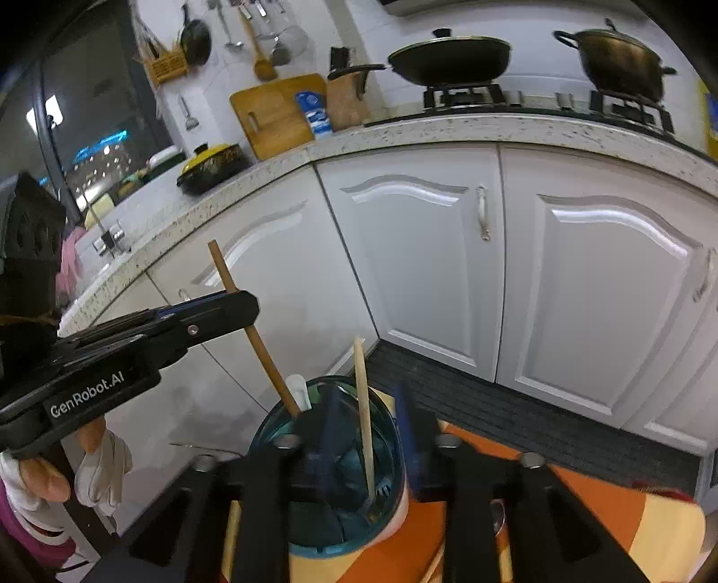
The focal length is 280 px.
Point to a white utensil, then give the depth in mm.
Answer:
(300, 392), 178 mm

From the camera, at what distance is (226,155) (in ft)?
2.248

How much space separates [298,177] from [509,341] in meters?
0.648

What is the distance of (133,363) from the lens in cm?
6.9

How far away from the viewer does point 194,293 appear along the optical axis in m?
0.494

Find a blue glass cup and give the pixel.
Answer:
(331, 515)

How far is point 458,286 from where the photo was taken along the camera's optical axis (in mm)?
604

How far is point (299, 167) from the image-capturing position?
58.7 cm

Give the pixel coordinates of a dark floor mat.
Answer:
(516, 403)

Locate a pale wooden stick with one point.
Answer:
[363, 416]

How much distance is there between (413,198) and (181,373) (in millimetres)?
619

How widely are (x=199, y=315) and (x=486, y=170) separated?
45.4cm

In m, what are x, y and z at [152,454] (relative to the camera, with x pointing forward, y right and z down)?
(0.472, -0.509, 0.331)

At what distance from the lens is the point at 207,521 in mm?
47

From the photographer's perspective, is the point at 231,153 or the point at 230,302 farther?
the point at 231,153

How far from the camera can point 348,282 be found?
836mm

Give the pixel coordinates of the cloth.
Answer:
[615,502]

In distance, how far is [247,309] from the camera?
13.4 centimetres

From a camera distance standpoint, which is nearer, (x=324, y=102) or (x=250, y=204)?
(x=250, y=204)

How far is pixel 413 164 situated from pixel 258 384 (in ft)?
2.082

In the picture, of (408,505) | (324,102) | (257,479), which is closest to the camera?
(257,479)

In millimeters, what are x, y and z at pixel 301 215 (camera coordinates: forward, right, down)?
(642, -147, -256)
